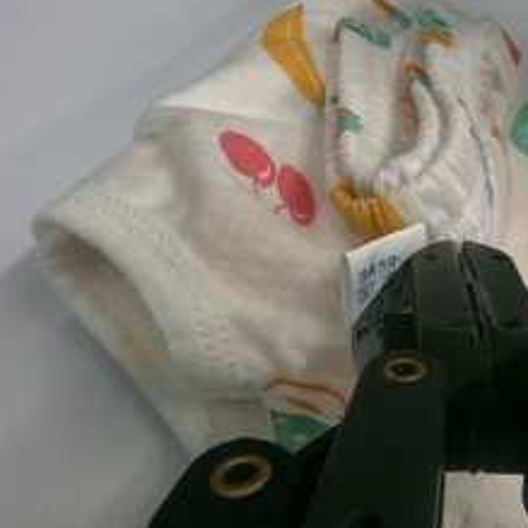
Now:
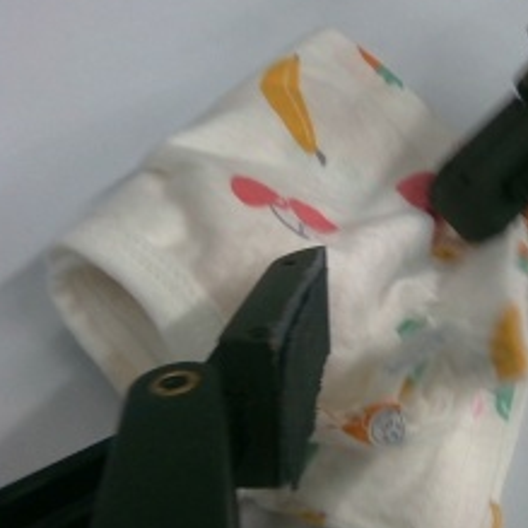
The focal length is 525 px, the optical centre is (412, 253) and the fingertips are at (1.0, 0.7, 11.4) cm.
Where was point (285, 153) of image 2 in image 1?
[289, 105]
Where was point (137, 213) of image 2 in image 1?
[121, 175]
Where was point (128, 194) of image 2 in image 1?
[114, 159]
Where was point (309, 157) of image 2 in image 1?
[317, 109]
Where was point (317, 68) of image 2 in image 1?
[322, 16]
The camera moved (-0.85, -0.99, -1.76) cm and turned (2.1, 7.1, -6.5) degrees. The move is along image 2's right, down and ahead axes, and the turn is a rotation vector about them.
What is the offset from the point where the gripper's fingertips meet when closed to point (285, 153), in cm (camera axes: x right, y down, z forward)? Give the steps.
Match in image 1: (289, 105)
Lens distortion: small
With the camera's turn undone = (289, 105) rotated by (-2.1, -7.1, 6.5) degrees = (237, 104)
Parallax in y = 104 - 153 = -49 px
Pixels from centre = 104 - 253 = -149 px
Depth = (focal length * move down - pixels from centre * move ahead) / parallax = (525 * (-0.99) - (-149) * (-1.76)) / (-49) = (-519.75 - 262.24) / (-49) = -781.99 / (-49) = 16.0 cm
Right of the camera = (x - centre x) * depth / focal length = (285 - 412) * 16.0 / 525 = -3.9 cm
Down from the camera = (y - centre y) * depth / focal length = (153 - 253) * 16.0 / 525 = -3.0 cm
Offset = (right, down, depth) - fingertips = (-3.9, -3.0, 16.0) - (1.0, 0.7, 11.4) = (-4.9, -3.7, 4.6) cm
Between the fingers? no
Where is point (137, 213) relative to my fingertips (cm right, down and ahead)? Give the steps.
Match in image 1: (121, 175)
Lens distortion: small
With the camera's turn undone = (121, 175) rotated by (-2.1, -7.1, 6.5) degrees = (42, 150)
Parallax in x = 42 - 137 = -95 px
Pixels from centre = 42 - 412 = -370 px
Depth = (focal length * move right - pixels from centre * move ahead) / parallax = (525 * (-0.85) - (-370) * (-1.76)) / (-95) = (-446.25 - 651.2) / (-95) = -1097.45 / (-95) = 11.6 cm
Right of the camera = (x - centre x) * depth / focal length = (137 - 412) * 11.6 / 525 = -6.1 cm
Down from the camera = (y - centre y) * depth / focal length = (213 - 253) * 11.6 / 525 = -0.9 cm
Offset = (right, down, depth) - fingertips = (-6.1, -0.9, 11.6) - (1.0, 0.7, 11.4) = (-7.1, -1.6, 0.2) cm
Between the fingers? no
